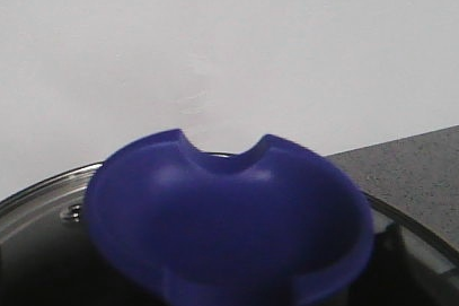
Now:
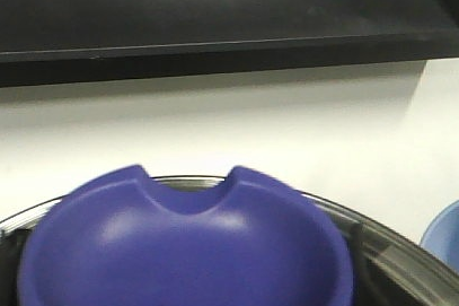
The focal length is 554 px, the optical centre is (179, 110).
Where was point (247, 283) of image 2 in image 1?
moved
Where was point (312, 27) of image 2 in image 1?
out of view
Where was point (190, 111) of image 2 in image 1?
out of view
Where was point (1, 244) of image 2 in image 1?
on the gripper
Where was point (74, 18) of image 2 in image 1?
out of view
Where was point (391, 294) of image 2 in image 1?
on the gripper
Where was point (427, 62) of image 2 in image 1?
out of view
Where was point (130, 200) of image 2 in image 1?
moved
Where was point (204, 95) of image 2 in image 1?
out of view
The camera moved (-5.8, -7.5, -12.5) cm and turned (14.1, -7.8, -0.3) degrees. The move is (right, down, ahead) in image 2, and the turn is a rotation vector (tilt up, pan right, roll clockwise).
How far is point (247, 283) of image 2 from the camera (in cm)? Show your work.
In image 1: it moved, so can't triangulate
Depth by eye: about 9.4 cm
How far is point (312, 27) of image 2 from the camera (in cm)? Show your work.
In image 1: out of view, so can't triangulate
Depth by eye: about 41.8 cm
